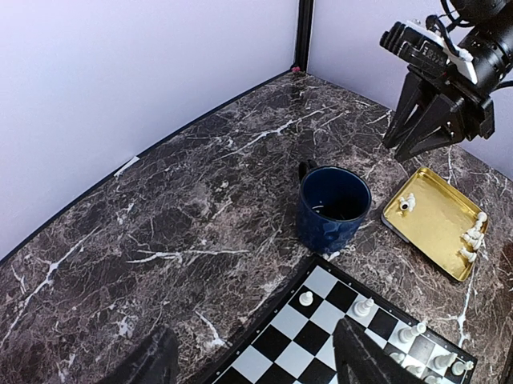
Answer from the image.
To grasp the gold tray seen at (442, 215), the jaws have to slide right.
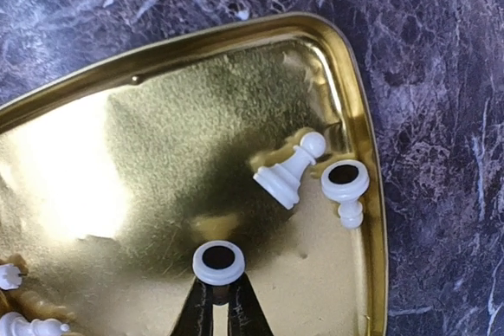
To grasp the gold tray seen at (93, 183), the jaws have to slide left.
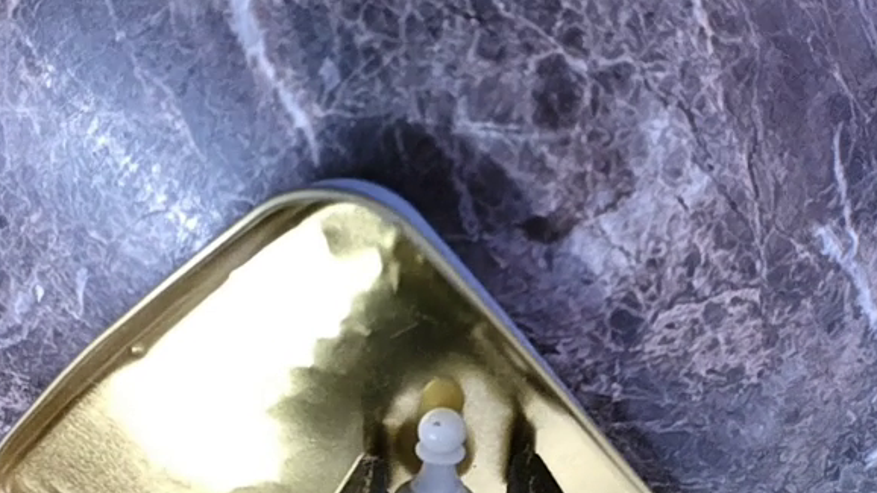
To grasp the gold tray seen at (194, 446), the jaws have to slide left.
